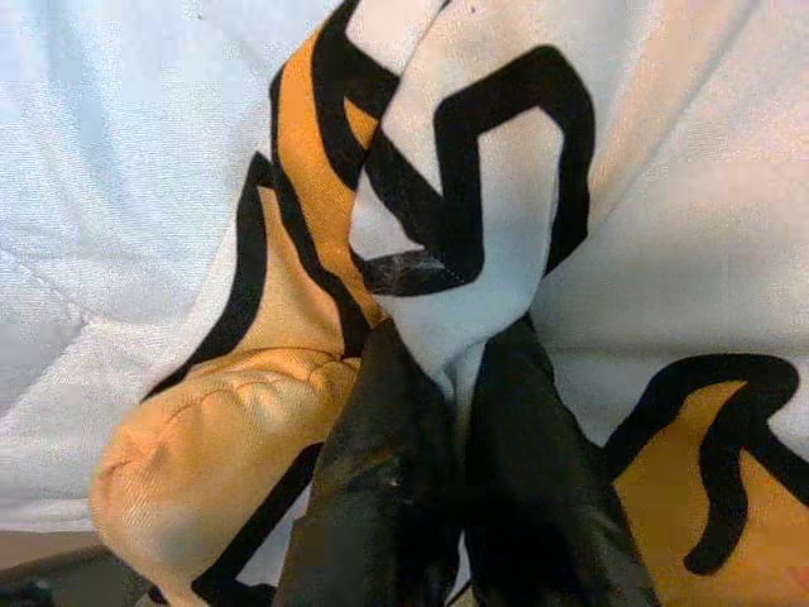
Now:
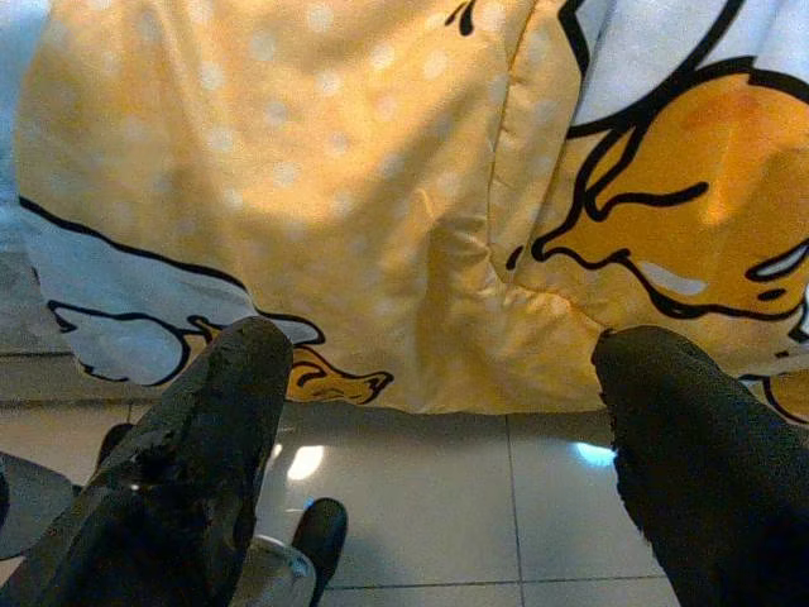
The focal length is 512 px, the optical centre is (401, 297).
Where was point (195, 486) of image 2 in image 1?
on the gripper
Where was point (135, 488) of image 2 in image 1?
on the gripper
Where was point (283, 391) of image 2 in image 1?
on the gripper
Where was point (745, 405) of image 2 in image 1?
on the gripper
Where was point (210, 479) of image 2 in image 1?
on the gripper
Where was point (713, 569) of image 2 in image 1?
on the gripper
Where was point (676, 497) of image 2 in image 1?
on the gripper
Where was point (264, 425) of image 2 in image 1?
on the gripper
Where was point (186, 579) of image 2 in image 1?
on the gripper
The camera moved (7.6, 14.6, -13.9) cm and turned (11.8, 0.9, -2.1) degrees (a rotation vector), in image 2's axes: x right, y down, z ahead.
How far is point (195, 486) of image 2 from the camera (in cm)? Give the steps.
Match in image 1: it moves with the camera, so can't triangulate
Estimated depth ≈ 6.1 cm
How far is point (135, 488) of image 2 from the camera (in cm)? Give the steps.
Match in image 1: it moves with the camera, so can't triangulate
Estimated depth ≈ 5.7 cm
